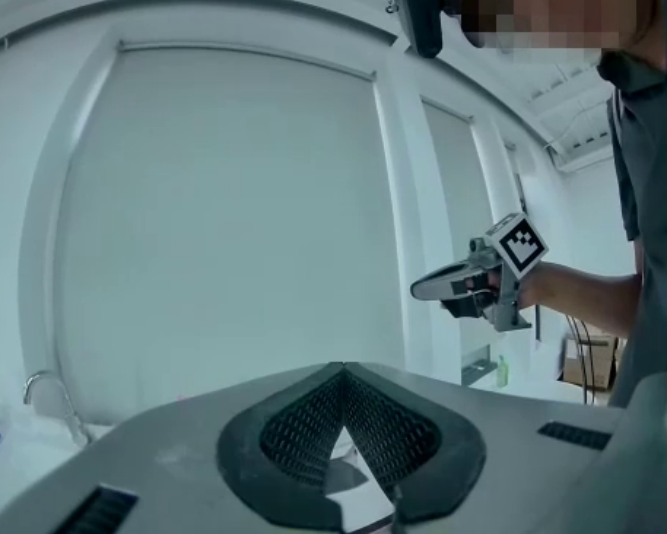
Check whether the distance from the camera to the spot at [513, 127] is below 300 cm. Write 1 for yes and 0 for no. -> 1
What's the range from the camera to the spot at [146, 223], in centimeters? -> about 65.8 cm
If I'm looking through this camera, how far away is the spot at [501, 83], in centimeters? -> about 114.4 cm
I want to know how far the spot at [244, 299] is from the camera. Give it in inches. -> about 30.6 in
